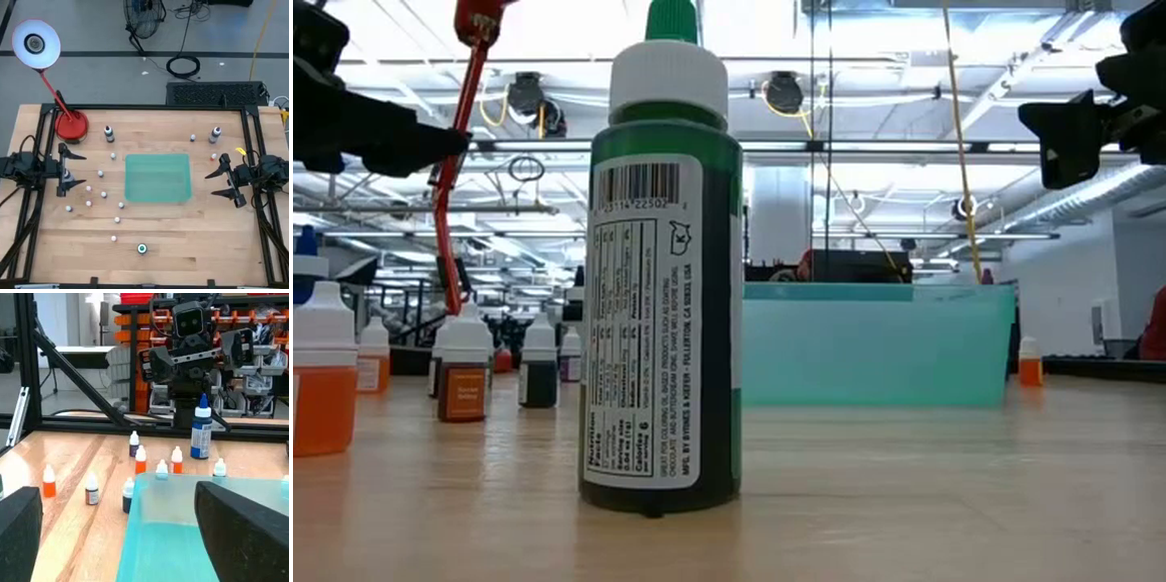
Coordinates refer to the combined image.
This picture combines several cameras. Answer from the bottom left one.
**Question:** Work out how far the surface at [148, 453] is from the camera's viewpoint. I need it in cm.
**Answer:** 64.9cm

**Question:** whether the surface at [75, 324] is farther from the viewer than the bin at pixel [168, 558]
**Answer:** yes

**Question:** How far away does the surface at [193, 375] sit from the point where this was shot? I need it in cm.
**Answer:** 60.3cm

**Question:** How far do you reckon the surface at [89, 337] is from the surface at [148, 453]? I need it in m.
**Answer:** 4.219m

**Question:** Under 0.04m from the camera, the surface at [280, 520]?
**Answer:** no

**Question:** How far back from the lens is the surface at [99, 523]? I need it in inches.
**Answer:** 16.4in

